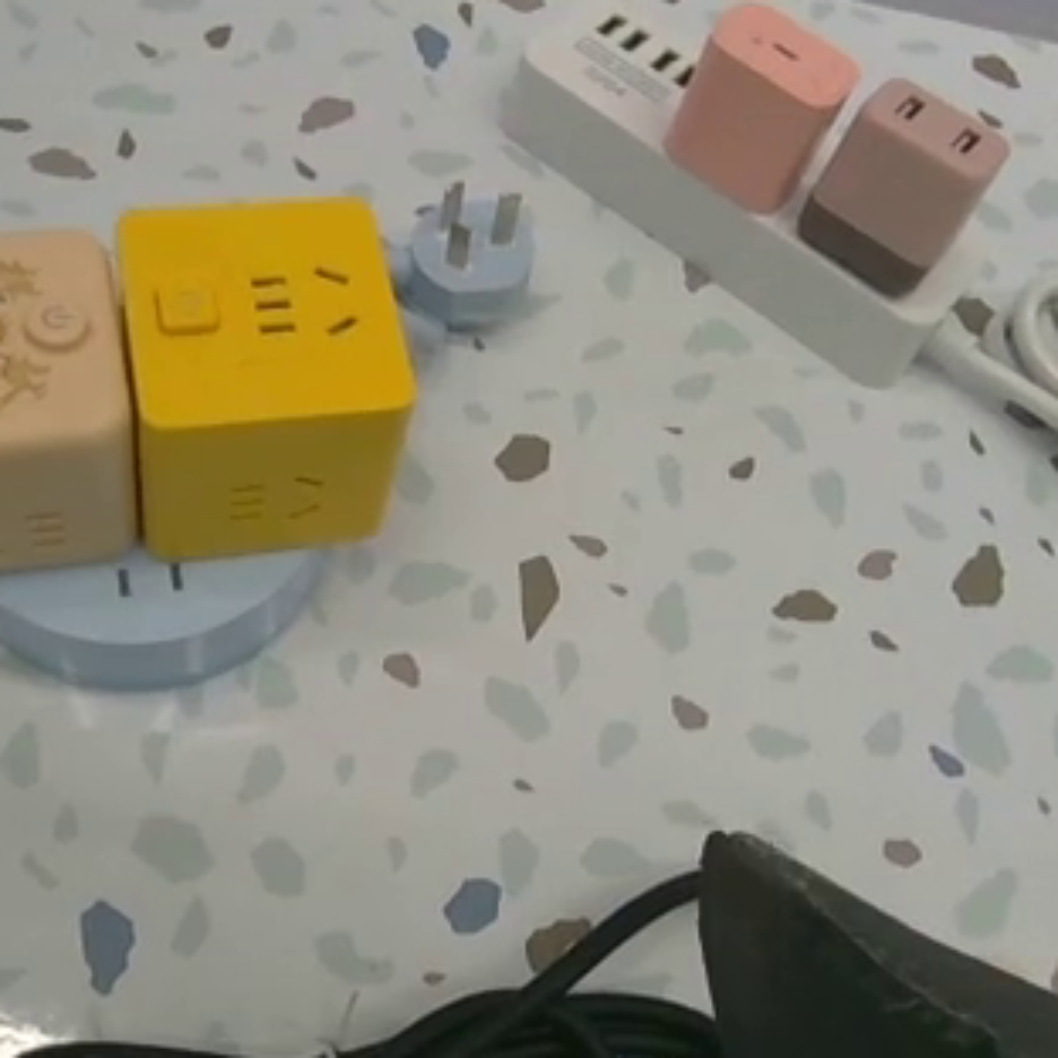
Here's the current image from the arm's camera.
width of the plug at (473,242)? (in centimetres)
about 3.7 cm
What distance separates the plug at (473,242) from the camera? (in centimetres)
about 38.6 cm
